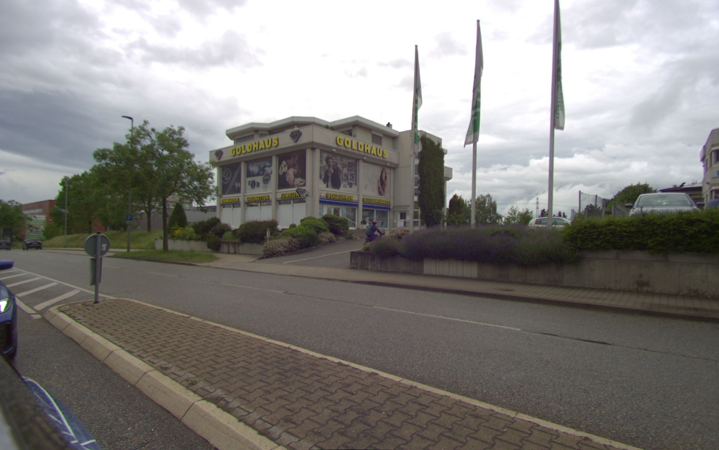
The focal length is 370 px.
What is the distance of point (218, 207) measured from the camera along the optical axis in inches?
1680

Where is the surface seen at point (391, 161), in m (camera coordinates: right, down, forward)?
(4.17, -6.73, 41.23)

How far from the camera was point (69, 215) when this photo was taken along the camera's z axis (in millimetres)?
70948

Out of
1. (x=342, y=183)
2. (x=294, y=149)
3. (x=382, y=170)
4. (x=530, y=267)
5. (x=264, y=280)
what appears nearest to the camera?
(x=530, y=267)

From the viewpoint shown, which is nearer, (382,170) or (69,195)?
(382,170)

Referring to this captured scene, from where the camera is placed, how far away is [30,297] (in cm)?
880

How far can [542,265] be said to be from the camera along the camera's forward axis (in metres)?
10.7

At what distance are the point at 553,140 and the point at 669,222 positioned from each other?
389cm

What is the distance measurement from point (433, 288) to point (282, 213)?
27013mm

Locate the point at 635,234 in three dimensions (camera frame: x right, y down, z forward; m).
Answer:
(7.07, 0.26, 9.39)

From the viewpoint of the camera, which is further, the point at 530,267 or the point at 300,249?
the point at 300,249

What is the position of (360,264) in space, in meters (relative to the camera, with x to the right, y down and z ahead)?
(0.25, 1.60, 15.15)

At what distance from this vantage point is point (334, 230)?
29203mm

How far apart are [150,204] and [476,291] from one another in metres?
50.3

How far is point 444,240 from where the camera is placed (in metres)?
12.6

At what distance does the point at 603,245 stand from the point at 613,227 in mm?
523

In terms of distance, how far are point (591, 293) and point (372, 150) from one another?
30812 millimetres

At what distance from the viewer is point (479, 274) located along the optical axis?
12.0m

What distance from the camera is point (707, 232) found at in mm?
8561

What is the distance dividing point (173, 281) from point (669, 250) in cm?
1411

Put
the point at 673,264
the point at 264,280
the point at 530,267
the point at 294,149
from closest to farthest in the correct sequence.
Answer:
the point at 673,264 → the point at 530,267 → the point at 264,280 → the point at 294,149

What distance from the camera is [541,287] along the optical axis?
10339mm

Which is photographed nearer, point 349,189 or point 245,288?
point 245,288
